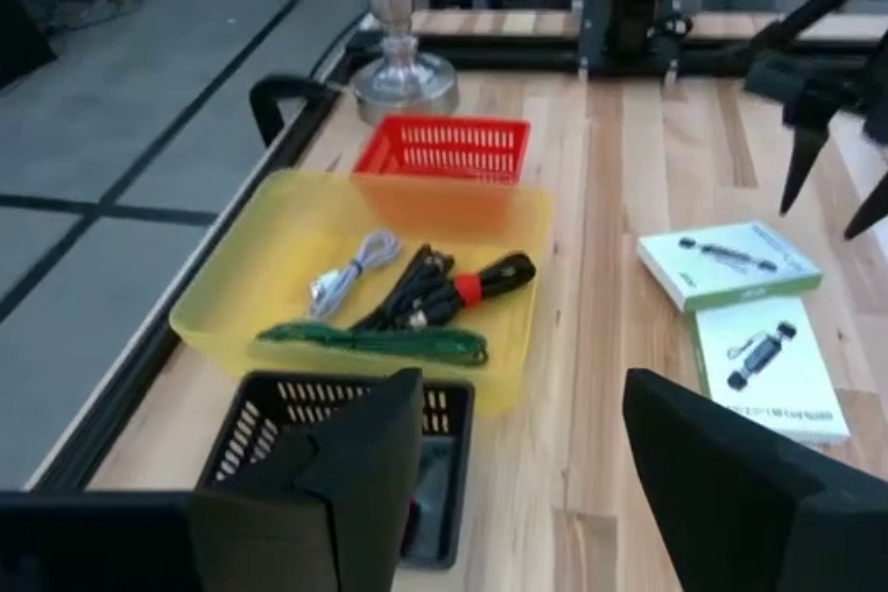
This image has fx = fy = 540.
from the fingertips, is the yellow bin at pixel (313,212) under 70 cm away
Yes.
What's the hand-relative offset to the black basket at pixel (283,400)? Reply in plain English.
From the current fingertip position, the black basket is reached by moving 14.4 cm to the left, 13.1 cm down and 21.9 cm forward.
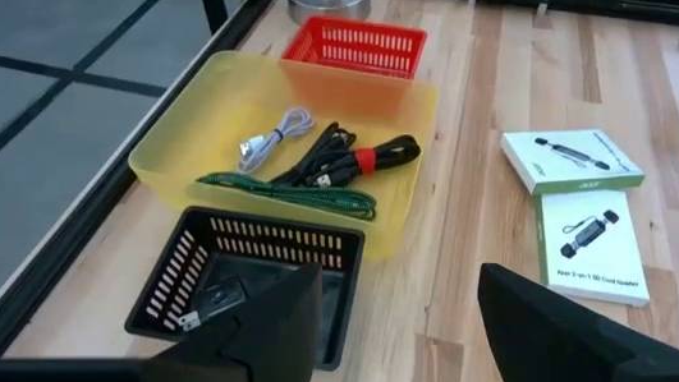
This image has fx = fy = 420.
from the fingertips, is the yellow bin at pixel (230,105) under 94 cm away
Yes.
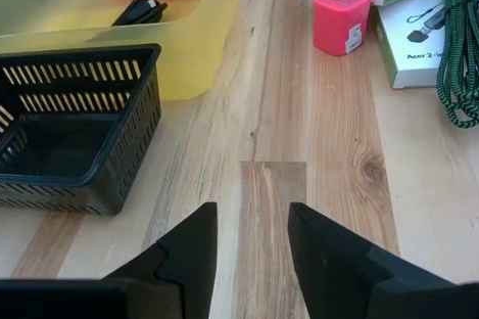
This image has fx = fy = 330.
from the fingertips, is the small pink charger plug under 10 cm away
No.
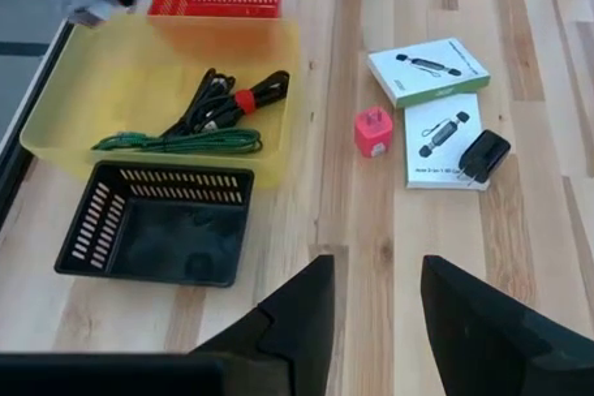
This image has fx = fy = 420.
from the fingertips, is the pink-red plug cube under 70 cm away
Yes.
